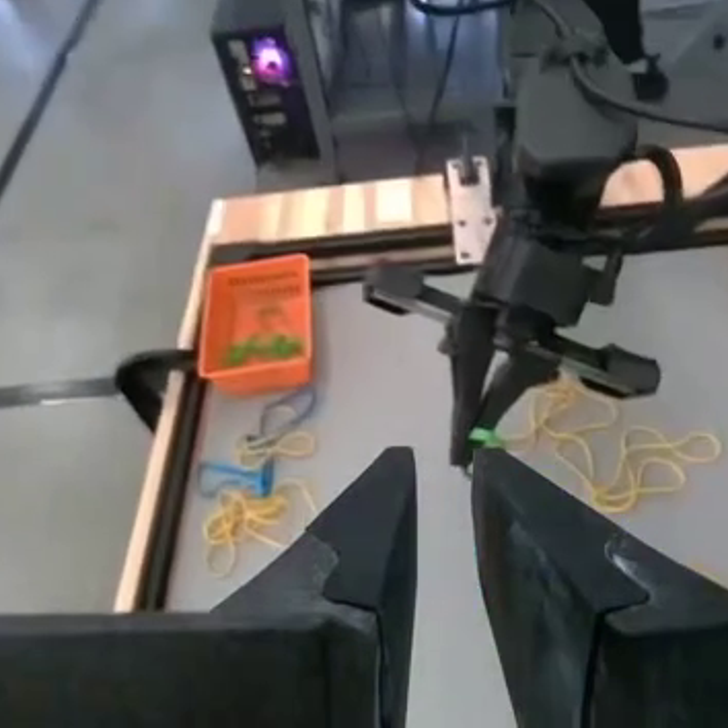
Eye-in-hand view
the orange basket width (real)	11.8 cm
